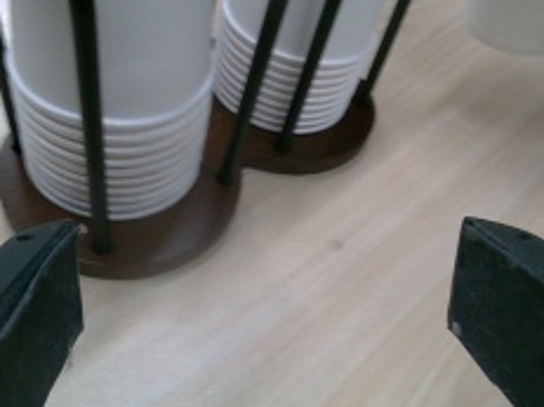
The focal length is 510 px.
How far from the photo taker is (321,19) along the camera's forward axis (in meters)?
0.199

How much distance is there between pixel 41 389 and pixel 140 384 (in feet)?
0.346

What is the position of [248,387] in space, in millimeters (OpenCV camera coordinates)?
(-9, 67, 184)

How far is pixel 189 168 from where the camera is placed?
0.206 m

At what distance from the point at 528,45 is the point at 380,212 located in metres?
0.123

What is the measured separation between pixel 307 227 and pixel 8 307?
0.591 feet

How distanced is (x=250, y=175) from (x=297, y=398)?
109 mm

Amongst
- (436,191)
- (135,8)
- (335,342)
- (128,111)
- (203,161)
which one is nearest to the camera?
(135,8)

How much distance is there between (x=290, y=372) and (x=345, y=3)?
0.148 meters

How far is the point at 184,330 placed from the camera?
0.628ft

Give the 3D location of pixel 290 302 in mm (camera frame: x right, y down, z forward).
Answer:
(7, 41, 211)

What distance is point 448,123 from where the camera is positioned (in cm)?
31.6

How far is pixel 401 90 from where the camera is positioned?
327 mm

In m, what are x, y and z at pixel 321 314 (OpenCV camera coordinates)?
(0.020, 0.045, 0.211)

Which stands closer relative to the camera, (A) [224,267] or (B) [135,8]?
(B) [135,8]

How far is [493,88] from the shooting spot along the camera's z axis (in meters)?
0.353

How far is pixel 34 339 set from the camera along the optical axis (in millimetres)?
73

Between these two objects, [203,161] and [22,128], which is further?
[203,161]

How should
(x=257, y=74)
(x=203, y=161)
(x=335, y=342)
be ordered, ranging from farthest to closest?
(x=203, y=161)
(x=335, y=342)
(x=257, y=74)

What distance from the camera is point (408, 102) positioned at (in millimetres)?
321

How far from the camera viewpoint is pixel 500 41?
288 millimetres

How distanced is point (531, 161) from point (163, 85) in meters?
0.235

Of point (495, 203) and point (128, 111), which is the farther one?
point (495, 203)
